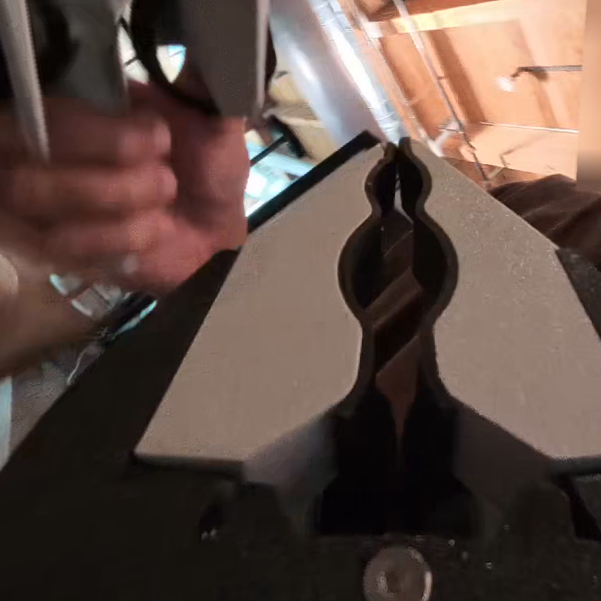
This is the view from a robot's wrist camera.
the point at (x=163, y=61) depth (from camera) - 0.19 m.
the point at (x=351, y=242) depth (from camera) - 0.10 m.
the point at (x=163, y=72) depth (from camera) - 0.19 m.
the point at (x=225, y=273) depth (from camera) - 0.10 m.
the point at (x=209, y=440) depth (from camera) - 0.07 m.
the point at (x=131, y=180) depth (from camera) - 0.20 m.
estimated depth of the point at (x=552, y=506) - 0.06 m.
